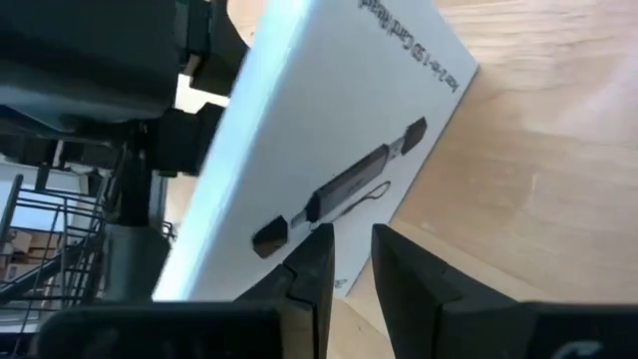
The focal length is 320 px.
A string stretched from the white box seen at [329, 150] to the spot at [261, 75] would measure 2.9 cm.
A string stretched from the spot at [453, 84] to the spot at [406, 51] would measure 3.4 cm.
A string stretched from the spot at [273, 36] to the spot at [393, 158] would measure 6.1 cm.
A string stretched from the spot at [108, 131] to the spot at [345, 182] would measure 9.1 cm.
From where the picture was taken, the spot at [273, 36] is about 7.4 cm away.
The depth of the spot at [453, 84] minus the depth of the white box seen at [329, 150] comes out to 2.5 cm.
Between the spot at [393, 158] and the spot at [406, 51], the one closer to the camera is the spot at [406, 51].
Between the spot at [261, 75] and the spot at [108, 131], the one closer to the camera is the spot at [261, 75].
